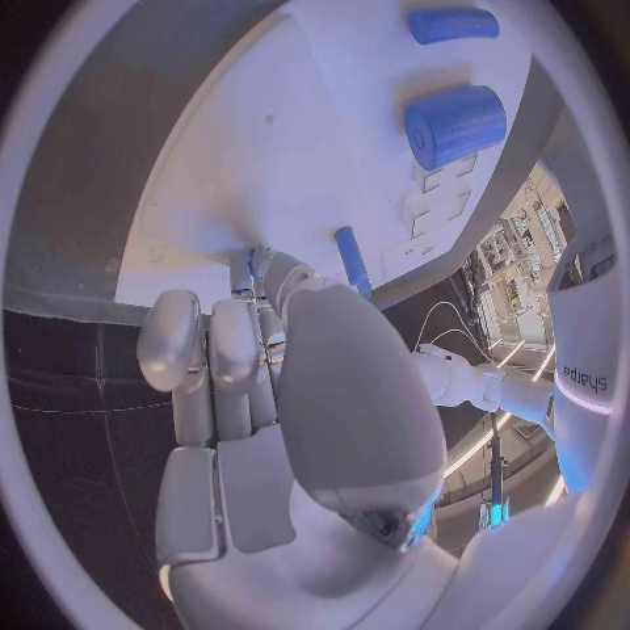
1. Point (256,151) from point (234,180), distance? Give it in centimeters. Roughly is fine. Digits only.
2
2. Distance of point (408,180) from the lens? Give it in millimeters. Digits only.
120
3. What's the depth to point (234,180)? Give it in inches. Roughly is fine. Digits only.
3
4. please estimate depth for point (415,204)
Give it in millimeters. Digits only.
130
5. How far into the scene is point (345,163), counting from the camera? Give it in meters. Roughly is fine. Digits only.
0.10
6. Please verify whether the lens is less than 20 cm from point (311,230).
Yes
